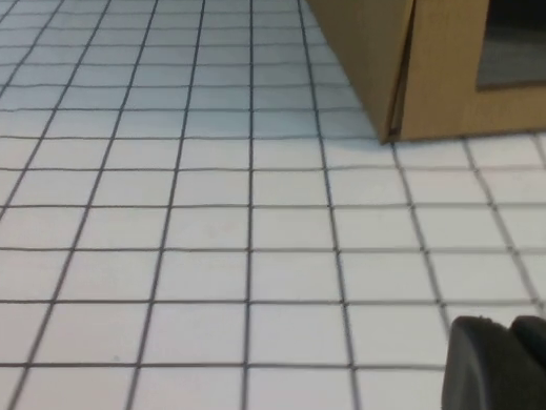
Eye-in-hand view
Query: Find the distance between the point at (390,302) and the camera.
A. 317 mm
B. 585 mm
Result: A
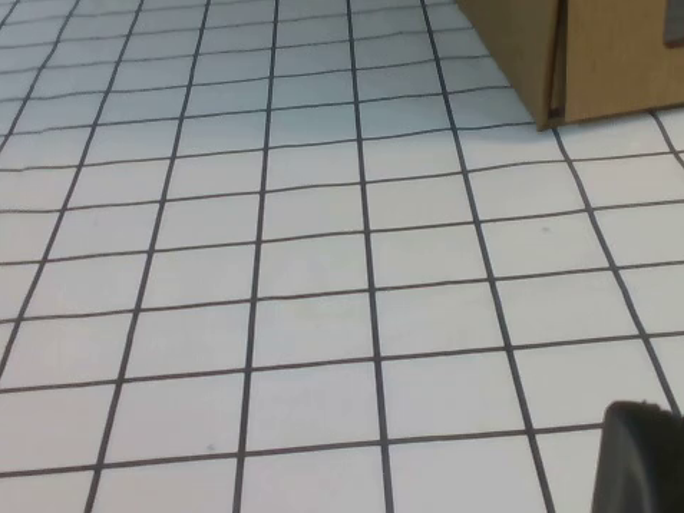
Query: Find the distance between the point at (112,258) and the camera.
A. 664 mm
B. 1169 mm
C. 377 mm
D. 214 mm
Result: C
